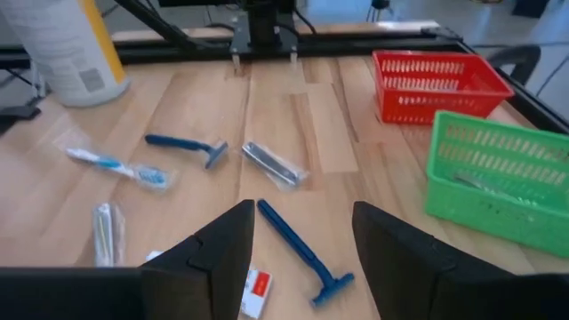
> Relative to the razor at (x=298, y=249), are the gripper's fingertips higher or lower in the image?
higher
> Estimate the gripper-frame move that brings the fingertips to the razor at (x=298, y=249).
right: 0.2 centimeters / down: 10.2 centimeters / forward: 10.9 centimeters
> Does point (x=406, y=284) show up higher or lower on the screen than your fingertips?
lower
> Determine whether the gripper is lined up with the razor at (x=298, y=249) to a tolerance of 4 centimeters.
nope
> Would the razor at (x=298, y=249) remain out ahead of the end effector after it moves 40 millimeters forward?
yep
